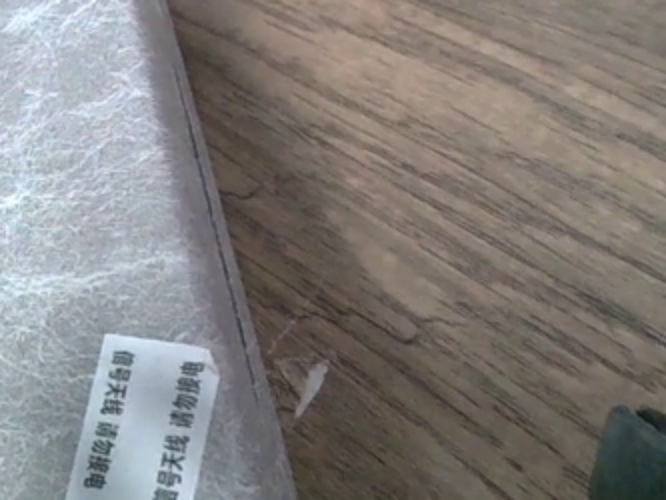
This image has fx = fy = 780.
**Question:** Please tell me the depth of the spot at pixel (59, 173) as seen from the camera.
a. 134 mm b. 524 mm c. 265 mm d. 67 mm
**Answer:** a. 134 mm

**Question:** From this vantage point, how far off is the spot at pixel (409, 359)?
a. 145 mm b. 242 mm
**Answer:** a. 145 mm

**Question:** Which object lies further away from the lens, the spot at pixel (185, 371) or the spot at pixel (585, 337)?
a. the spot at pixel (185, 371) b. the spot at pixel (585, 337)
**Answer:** b. the spot at pixel (585, 337)

